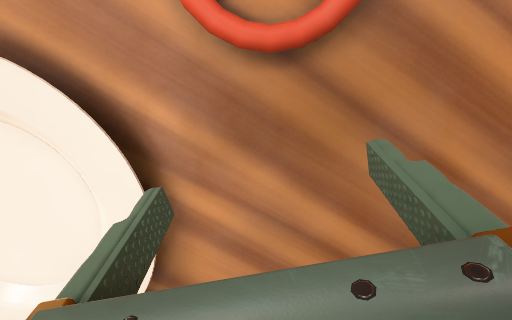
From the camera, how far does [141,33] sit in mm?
177

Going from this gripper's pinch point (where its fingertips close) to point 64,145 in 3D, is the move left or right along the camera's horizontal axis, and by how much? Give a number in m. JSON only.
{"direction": "left", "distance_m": 0.134}

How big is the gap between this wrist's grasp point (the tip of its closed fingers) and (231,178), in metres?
0.065

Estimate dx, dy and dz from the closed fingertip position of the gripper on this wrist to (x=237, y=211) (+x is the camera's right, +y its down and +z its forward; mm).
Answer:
(-19, 30, 72)

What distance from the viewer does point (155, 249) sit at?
5.28 inches

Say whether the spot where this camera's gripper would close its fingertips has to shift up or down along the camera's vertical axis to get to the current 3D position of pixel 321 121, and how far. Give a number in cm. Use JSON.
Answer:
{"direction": "up", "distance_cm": 3.8}

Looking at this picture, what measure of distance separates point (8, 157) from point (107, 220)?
0.086m

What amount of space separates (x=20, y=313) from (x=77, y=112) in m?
0.209

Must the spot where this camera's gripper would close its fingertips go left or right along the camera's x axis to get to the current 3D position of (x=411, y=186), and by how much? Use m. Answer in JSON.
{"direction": "right", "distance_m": 0.052}

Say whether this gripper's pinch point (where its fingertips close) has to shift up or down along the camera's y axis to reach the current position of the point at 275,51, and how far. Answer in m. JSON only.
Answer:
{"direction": "up", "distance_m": 0.077}

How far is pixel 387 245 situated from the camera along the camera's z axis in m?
0.231

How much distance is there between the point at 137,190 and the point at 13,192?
11.0cm

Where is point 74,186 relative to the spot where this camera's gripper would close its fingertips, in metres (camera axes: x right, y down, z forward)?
(-0.144, 0.009, 0.062)

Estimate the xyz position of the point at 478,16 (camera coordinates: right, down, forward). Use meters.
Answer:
(0.134, -0.086, 0.167)

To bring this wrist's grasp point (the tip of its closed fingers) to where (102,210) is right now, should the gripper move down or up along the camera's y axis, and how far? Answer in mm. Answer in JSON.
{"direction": "down", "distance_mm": 27}

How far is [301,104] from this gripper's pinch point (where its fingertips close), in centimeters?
6.8

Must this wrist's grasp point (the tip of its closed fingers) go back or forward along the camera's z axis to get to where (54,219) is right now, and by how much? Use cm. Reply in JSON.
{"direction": "forward", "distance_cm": 7.4}

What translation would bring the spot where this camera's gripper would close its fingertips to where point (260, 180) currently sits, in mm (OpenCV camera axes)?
(-1, 4, 61)

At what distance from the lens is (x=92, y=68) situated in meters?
0.186

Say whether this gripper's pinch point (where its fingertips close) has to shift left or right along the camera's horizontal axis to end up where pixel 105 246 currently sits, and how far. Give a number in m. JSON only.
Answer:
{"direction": "left", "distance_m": 0.066}
